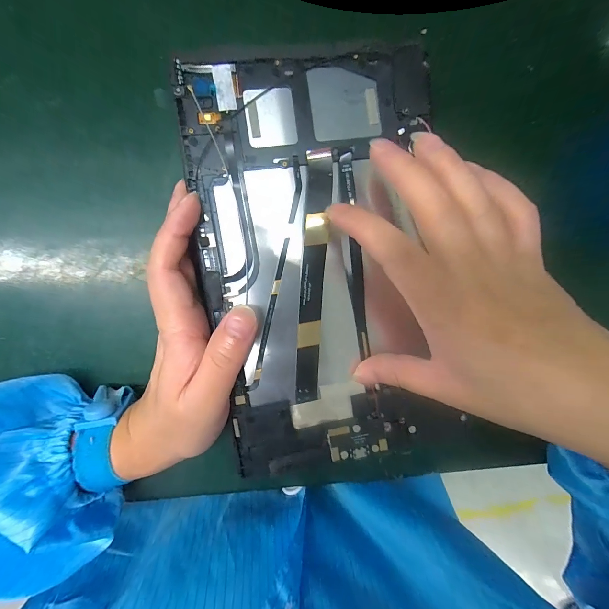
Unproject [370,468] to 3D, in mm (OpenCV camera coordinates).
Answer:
(55, 137, 260)

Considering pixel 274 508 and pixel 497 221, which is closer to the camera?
pixel 497 221

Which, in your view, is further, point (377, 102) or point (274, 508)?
point (274, 508)

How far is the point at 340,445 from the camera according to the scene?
0.195m

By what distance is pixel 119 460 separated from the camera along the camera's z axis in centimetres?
17.6

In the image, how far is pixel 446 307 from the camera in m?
0.142

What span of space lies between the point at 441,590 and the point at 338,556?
65 millimetres

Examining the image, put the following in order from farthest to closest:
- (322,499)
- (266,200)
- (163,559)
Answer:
(322,499)
(163,559)
(266,200)

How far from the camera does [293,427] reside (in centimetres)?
19.2

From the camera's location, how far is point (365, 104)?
185 millimetres

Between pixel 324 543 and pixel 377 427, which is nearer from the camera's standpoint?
pixel 377 427

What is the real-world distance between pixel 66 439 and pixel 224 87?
0.220 metres

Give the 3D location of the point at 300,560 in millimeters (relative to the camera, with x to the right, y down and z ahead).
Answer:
(-3, 163, 198)

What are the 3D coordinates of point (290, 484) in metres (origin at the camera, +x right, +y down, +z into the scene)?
(-0.012, 0.151, 0.261)

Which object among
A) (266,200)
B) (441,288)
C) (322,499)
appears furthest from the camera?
(322,499)

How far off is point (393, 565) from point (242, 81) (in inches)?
12.50

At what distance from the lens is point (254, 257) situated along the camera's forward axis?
0.600 feet

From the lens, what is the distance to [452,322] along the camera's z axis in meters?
0.143

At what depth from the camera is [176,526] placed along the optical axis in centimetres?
23.9

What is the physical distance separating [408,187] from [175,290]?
0.128m

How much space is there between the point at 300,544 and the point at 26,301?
0.816ft

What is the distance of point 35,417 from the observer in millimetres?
184

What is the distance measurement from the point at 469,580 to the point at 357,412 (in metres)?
0.121
